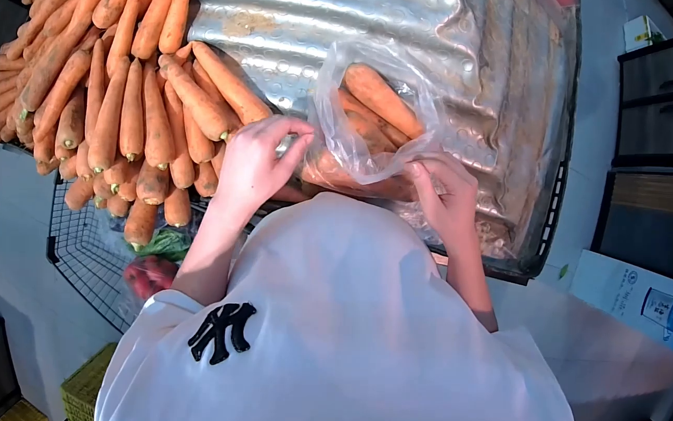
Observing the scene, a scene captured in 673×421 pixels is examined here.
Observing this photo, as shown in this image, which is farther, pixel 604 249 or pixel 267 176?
pixel 604 249

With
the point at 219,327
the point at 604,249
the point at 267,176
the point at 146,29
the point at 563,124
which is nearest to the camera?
the point at 219,327

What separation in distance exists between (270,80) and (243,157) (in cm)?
25.0

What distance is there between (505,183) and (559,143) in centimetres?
22.8

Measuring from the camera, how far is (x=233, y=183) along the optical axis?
0.34m

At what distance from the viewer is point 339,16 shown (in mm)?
435

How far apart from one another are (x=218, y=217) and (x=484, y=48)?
0.50 metres

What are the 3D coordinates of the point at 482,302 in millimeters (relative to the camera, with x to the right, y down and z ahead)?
(211, 129, 414)

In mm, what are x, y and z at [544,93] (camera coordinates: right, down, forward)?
(496, -287, 612)

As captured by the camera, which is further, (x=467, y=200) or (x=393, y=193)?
(x=393, y=193)

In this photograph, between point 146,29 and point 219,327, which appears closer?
point 219,327

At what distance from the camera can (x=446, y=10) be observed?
411 millimetres

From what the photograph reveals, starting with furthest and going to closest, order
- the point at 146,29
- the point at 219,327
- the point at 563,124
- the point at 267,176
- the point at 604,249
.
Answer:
1. the point at 604,249
2. the point at 563,124
3. the point at 146,29
4. the point at 267,176
5. the point at 219,327

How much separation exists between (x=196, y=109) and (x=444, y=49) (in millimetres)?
403

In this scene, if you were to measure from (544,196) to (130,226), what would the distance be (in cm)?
86.9

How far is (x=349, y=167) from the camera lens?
1.268 feet

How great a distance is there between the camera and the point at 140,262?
94.4 cm

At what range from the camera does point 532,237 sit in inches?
26.04

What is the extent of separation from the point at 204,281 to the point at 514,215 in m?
0.61

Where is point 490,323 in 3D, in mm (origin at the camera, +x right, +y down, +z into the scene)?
(233, 167, 422)

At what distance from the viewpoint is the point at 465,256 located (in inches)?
14.80

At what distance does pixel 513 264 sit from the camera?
26.35 inches

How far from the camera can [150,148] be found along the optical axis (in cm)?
42.9
